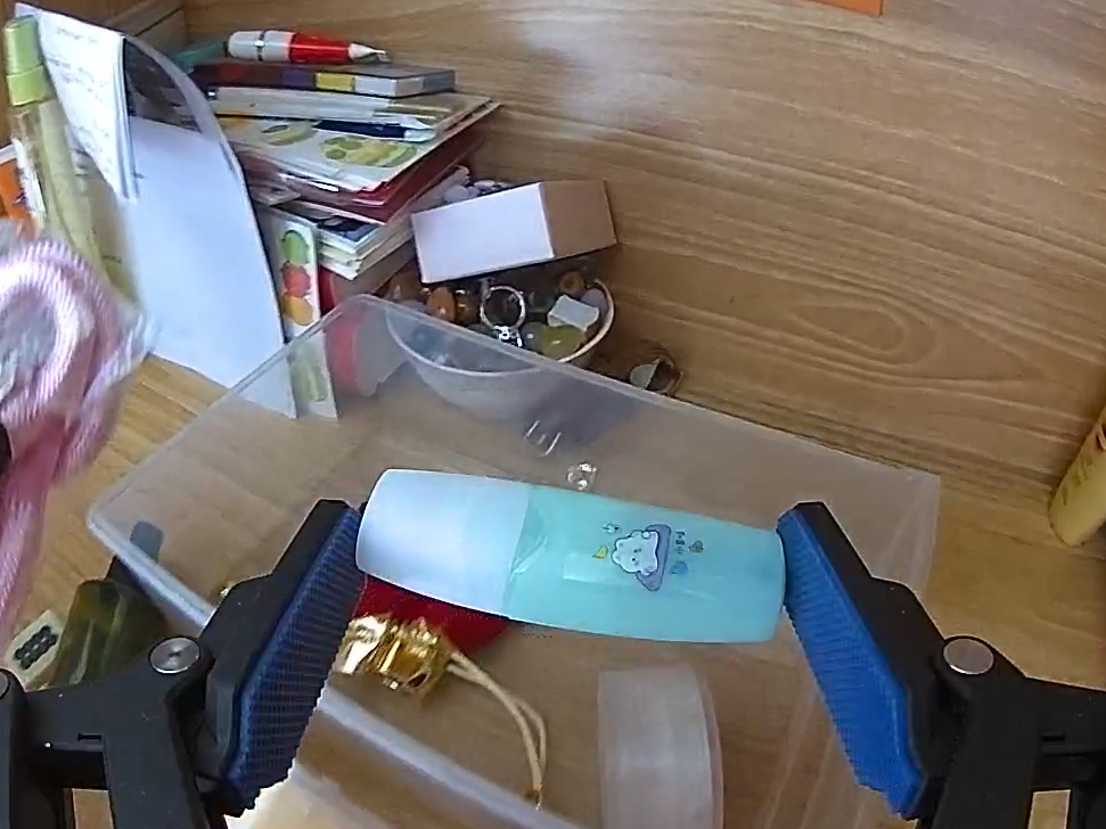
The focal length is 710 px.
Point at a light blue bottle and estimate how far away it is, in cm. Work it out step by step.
Pixel: (535, 555)
Opposite edges: (559, 628), (583, 493)
Size in pixels = sqrt((583 - 559)^2 + (628 - 493)^2) = 137 px
Actual size ≈ 2.2 cm
Depth = focal length * actual size / size in pixels = 710 * 2.2 / 137 = 11.4 cm
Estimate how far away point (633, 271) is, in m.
0.367
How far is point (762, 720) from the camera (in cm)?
22.4
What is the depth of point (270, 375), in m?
0.267
